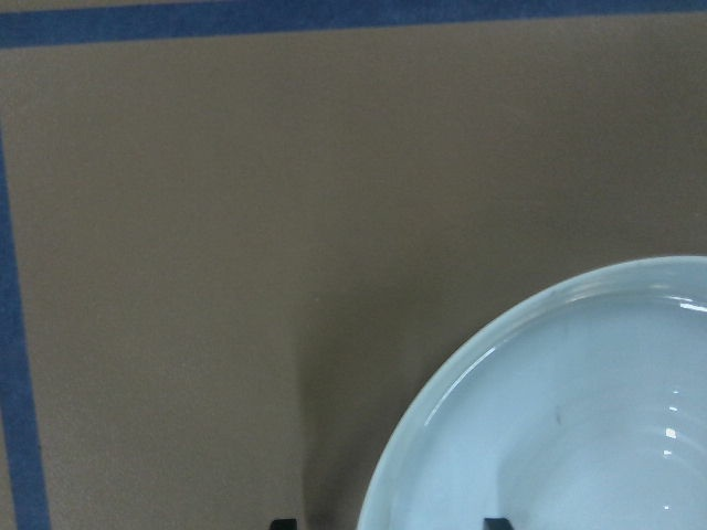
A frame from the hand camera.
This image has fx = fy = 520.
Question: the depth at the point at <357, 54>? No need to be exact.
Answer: It's 0.16 metres away.

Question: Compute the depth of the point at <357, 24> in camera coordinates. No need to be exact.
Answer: That's 0.16 metres.

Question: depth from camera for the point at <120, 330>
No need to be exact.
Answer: Somewhere near 0.16 metres.

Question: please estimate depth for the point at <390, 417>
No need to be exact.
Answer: That's 0.17 metres.

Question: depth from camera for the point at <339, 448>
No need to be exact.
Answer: Around 0.17 metres.

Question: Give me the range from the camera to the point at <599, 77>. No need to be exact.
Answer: About 0.17 metres.

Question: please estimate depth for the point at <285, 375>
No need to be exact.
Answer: Estimated at 0.17 metres.

